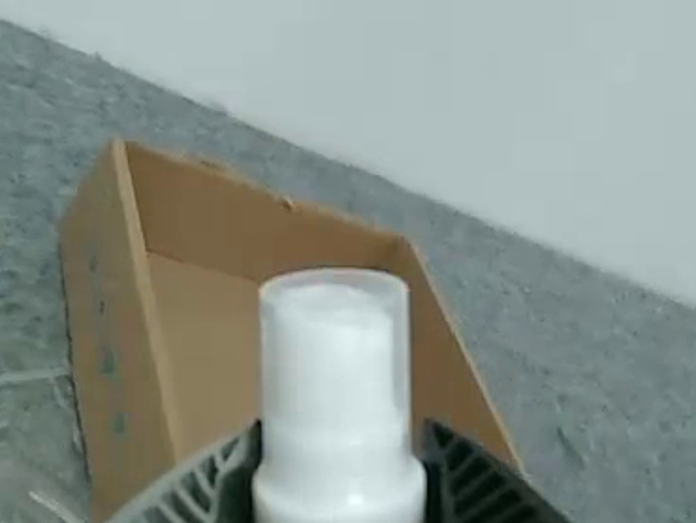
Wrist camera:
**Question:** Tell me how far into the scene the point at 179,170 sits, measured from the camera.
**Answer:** 39 cm

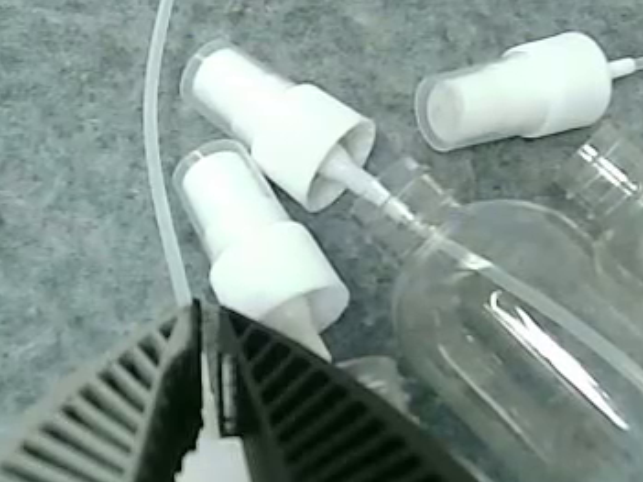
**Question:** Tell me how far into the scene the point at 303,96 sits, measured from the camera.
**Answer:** 18 cm

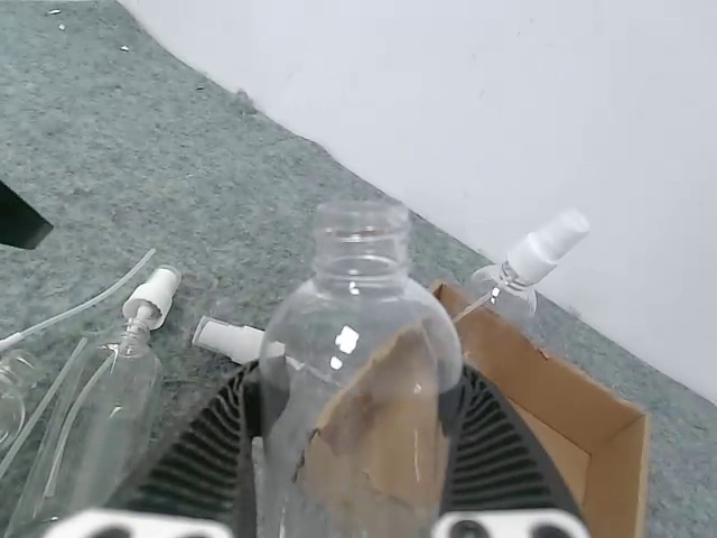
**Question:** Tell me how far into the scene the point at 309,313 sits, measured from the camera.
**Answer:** 12 cm

